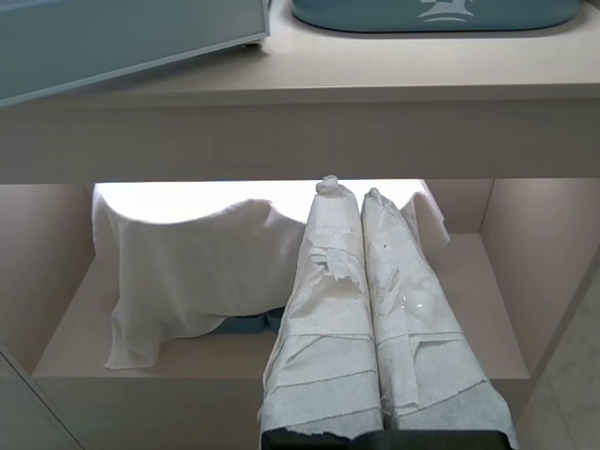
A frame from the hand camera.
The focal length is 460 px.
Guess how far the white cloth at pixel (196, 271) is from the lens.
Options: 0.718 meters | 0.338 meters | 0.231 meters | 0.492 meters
0.718 meters

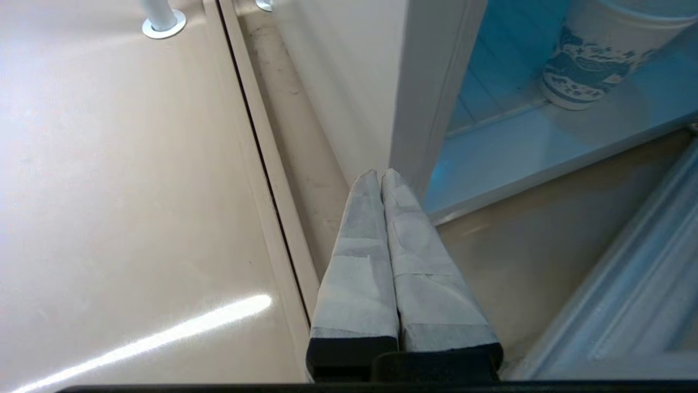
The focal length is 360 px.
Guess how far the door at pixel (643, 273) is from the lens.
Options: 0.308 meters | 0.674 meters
0.308 meters

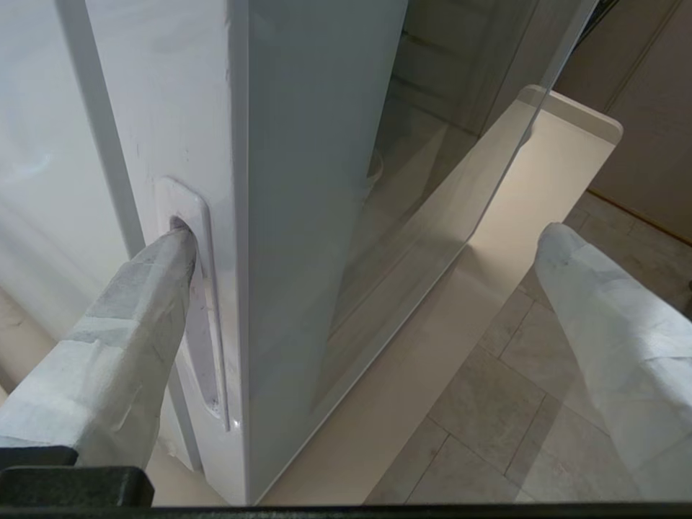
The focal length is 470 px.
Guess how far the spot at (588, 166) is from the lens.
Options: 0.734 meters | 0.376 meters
0.734 meters

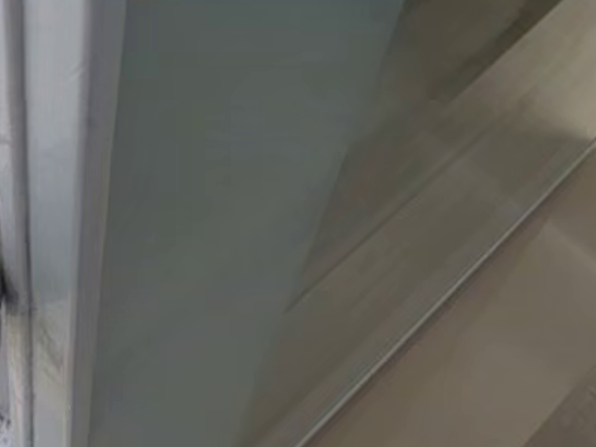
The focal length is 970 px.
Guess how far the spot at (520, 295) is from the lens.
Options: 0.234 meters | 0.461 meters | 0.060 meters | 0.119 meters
0.461 meters

